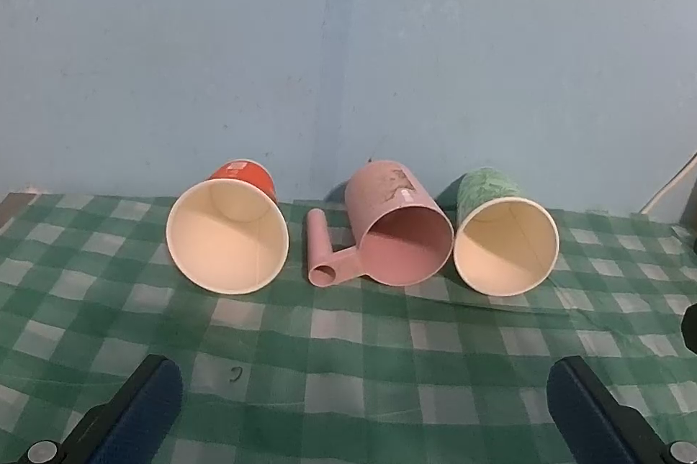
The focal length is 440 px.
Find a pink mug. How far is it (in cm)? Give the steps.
Location: (402, 235)
Edges: (306, 224), (450, 223)
Apparent size = sqrt((450 - 306)^2 + (224 - 223)^2) = 144 px
Physical size: about 12.3 cm
Depth = focal length * physical size / apparent size = 440 * 12.3 / 144 = 37.6 cm
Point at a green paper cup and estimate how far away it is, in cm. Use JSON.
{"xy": [507, 245], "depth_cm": 37.9}
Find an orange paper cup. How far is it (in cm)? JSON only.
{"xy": [227, 235], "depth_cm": 34.3}
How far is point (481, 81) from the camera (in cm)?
40.3
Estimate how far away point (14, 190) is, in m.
0.396
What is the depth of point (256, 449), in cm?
21.0
